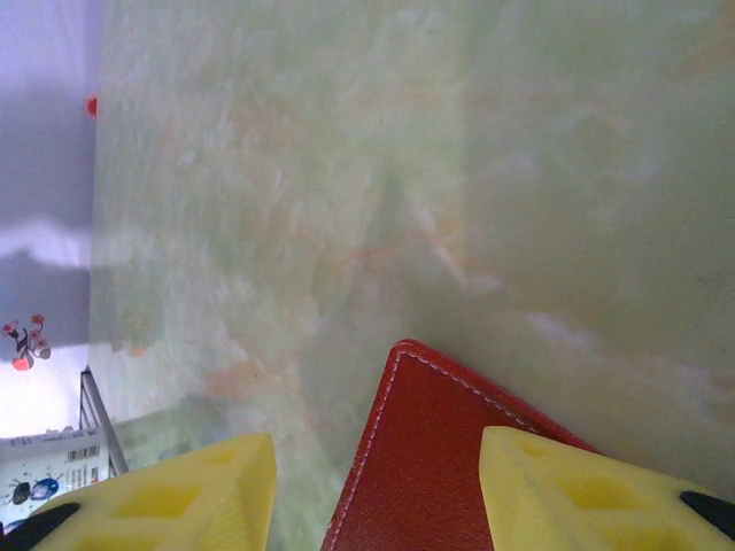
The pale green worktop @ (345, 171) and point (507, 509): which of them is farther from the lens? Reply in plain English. Seen from the camera, of the pale green worktop @ (345, 171) and point (507, 509) the further one is the pale green worktop @ (345, 171).
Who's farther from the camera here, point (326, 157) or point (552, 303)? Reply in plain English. Of the pair point (326, 157) and point (552, 303), the one farther out is point (326, 157).
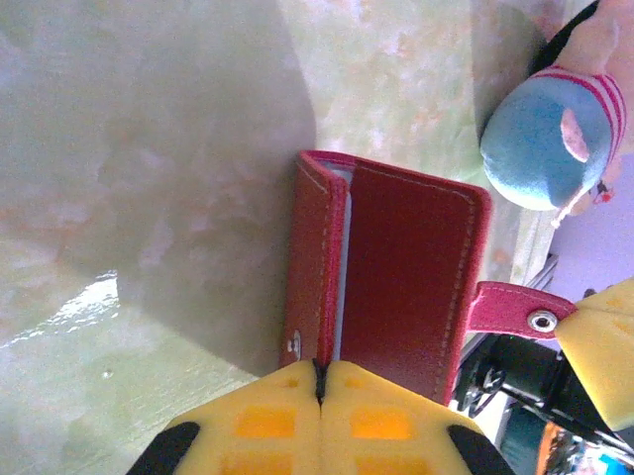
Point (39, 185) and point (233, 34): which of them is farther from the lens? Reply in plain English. Seen from the camera, of point (39, 185) and point (233, 34) the further one is point (233, 34).
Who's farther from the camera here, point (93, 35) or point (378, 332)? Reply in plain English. Of the pair point (93, 35) and point (378, 332), the one farther out is point (378, 332).
